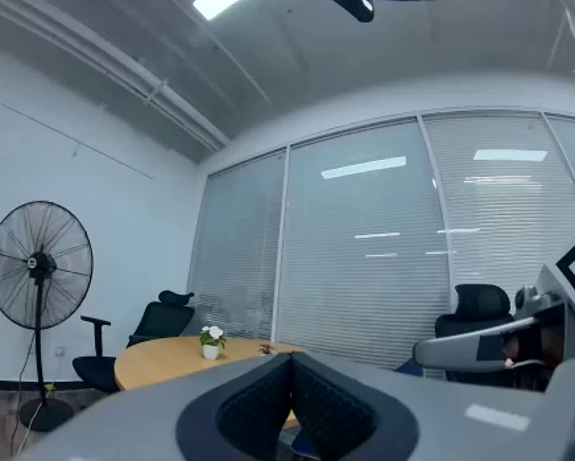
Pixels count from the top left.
Which object lies further away from the lens, pixel (227,324) or pixel (203,189)?
1. pixel (203,189)
2. pixel (227,324)
1
Which object lies further away from the lens, pixel (261,288) or pixel (300,116)?
1. pixel (300,116)
2. pixel (261,288)
1
How far does pixel (111,209) lie from the point of view of this shot?
1. 0.67 m
2. 1.00 m
3. 1.49 m
4. 2.23 m
3
What is the depth value of pixel (124,309)?
1. 2.66 m
2. 1.42 m
2
